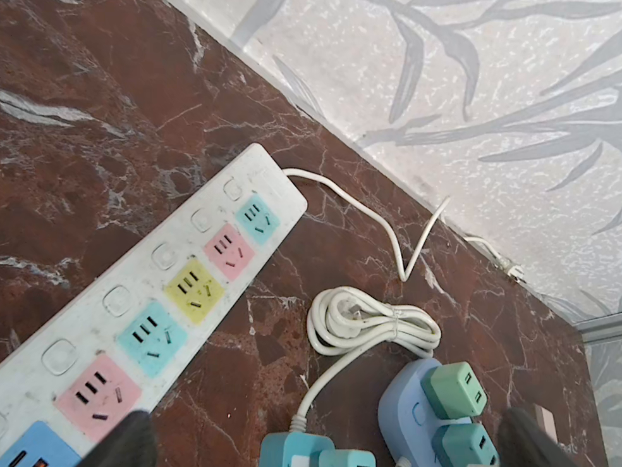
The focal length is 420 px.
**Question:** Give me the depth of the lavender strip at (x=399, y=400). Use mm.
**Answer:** 411 mm

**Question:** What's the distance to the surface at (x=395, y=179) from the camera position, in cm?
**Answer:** 58.2 cm

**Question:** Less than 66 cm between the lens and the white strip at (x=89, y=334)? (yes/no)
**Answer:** Yes

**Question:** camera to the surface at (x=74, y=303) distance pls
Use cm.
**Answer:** 26.6 cm

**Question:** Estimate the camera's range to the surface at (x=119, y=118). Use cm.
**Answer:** 35.7 cm

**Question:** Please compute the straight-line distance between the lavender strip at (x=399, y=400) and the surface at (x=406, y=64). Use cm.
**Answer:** 34.1 cm

